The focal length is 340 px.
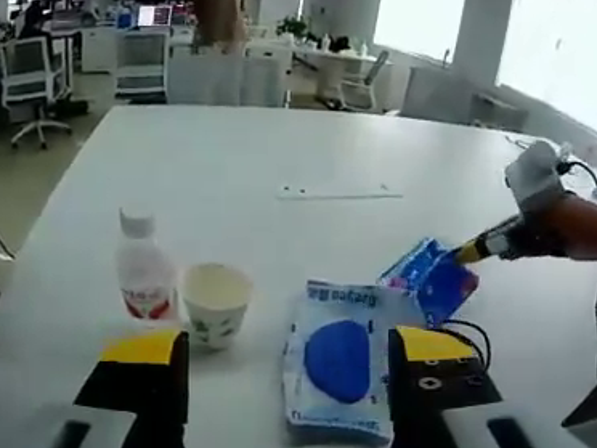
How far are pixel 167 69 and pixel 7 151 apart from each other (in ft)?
7.930

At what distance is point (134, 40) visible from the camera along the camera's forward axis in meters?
2.148

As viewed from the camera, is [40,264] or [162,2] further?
[162,2]

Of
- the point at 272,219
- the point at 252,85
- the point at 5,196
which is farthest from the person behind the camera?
the point at 5,196

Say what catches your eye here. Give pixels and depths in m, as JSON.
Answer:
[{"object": "blue wipes pouch", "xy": [429, 280], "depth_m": 0.442}, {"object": "paper cup", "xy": [215, 301], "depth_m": 0.324}, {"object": "small bottle", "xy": [145, 268], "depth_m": 0.274}, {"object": "white worktop", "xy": [296, 146], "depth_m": 0.892}, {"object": "white-and-blue mask packet", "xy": [339, 360], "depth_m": 0.362}]

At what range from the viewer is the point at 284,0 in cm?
533.6

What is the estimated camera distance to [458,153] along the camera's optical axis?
107.6 centimetres

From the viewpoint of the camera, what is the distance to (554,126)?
6.873 feet

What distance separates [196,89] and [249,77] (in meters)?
0.217

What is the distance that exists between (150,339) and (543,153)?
42.4 cm

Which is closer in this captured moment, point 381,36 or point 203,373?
point 203,373

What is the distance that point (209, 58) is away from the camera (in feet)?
3.811

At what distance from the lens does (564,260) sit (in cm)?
59.9

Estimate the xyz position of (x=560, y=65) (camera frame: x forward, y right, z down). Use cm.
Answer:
(193.0, 218.8, -121.6)

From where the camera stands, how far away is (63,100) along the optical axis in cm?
286.4

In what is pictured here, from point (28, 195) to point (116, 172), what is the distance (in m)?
1.853

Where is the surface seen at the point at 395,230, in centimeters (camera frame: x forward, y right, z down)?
(62.2, 18.3, 1.4)

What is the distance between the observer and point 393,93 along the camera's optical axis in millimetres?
4055
